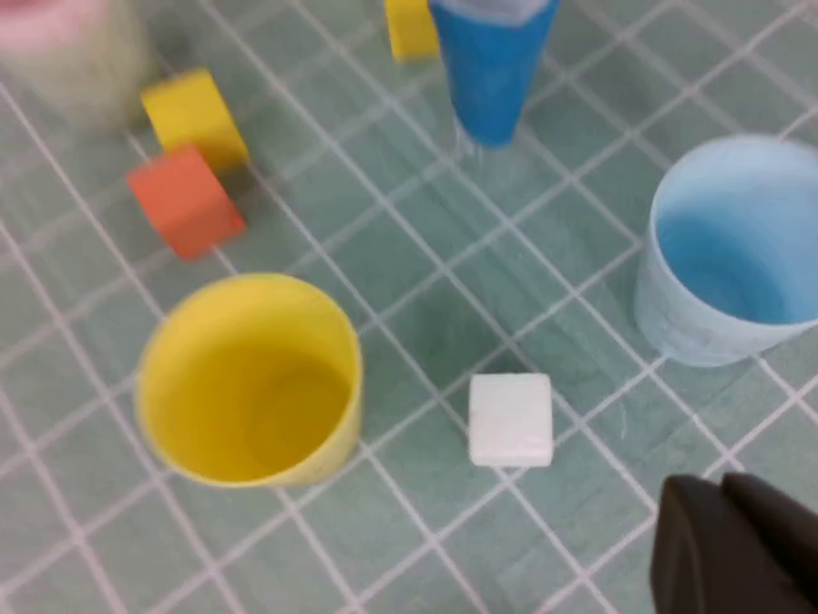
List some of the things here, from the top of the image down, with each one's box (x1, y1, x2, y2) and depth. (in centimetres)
1. yellow cube: [386, 0, 438, 61], 41.4 cm
2. blue cup: [429, 0, 559, 147], 30.5 cm
3. yellow cube: [142, 69, 249, 171], 37.7 cm
4. light blue cup: [635, 136, 818, 367], 35.6 cm
5. orange cube: [128, 146, 245, 260], 36.0 cm
6. yellow cup: [137, 274, 363, 487], 34.3 cm
7. white cube: [469, 374, 553, 467], 31.9 cm

